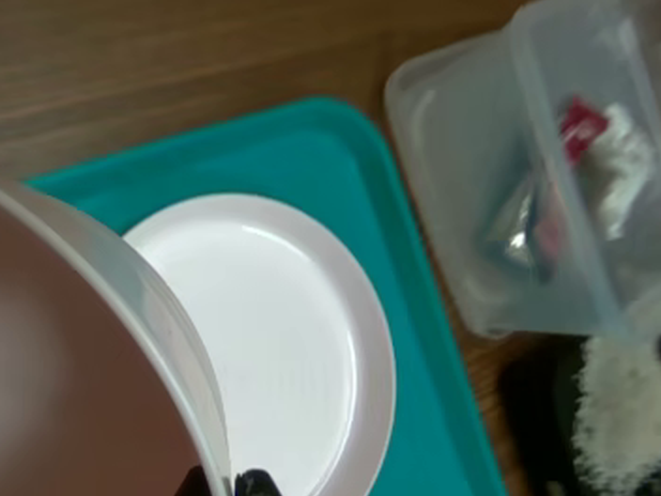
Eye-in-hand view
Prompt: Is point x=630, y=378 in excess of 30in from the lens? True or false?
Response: False.

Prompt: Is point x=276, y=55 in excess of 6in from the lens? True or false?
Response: True.

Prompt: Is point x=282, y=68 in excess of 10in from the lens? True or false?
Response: True.

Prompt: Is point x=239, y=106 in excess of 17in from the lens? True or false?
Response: False.

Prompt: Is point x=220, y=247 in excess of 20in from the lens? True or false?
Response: False.

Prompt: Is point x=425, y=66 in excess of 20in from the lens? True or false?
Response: False.

